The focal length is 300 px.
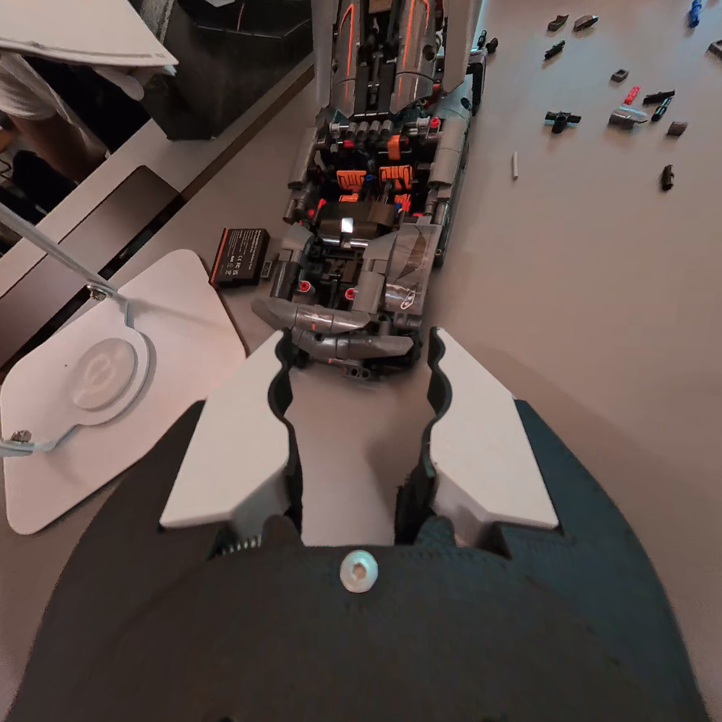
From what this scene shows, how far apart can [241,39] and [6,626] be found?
52.6 cm

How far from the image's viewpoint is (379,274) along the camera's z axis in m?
0.17

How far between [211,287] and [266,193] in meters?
0.11

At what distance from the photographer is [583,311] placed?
18.5 cm

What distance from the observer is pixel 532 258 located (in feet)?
0.67

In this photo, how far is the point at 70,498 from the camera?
0.23 meters

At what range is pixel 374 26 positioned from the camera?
0.20 m

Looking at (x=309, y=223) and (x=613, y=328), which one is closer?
(x=613, y=328)

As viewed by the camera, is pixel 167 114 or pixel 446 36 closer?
pixel 446 36

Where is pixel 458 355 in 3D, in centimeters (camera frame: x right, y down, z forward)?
(3.5, -0.2, 11.0)

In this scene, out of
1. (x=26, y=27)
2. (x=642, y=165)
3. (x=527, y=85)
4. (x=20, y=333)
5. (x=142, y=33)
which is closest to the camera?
(x=26, y=27)

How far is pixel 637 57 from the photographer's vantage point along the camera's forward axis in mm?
233

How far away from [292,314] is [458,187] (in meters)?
0.15

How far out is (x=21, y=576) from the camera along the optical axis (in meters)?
0.22

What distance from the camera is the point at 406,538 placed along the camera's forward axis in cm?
16.9

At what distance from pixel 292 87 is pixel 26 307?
373 mm

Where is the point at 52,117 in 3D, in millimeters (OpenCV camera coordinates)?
(-591, -465, 580)

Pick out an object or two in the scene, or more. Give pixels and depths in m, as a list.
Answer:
- toy car (367, 234): 0.193 m
